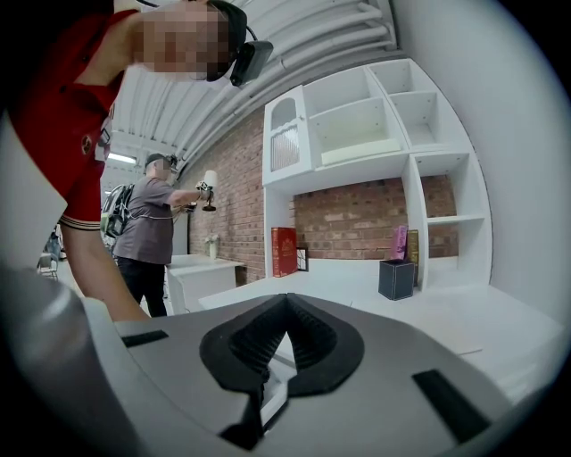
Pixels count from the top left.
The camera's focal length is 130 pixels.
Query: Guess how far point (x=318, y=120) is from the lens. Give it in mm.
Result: 622 millimetres.
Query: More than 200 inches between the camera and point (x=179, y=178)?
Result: No.
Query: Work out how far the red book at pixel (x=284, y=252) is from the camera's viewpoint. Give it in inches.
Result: 29.8 inches.
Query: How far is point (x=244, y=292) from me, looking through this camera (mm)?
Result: 510 millimetres.
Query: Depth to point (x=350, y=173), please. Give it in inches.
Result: 23.6 inches.
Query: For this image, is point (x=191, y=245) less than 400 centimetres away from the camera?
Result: Yes.
